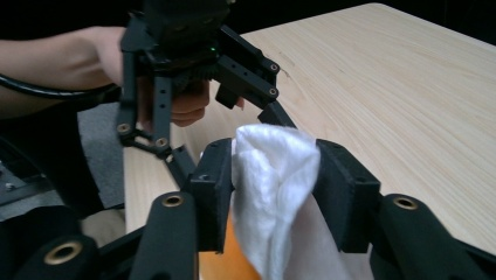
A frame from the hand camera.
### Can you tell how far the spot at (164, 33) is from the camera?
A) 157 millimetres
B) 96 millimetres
A) 157 millimetres

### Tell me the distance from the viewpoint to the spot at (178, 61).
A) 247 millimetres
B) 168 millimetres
B) 168 millimetres

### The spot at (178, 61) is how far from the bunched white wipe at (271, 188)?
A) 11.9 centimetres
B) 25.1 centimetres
A) 11.9 centimetres

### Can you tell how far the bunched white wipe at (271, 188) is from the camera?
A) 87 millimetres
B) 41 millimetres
A) 87 millimetres

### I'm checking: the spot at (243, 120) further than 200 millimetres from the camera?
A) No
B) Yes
B) Yes

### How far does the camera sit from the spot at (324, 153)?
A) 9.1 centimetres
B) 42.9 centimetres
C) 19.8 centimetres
A) 9.1 centimetres

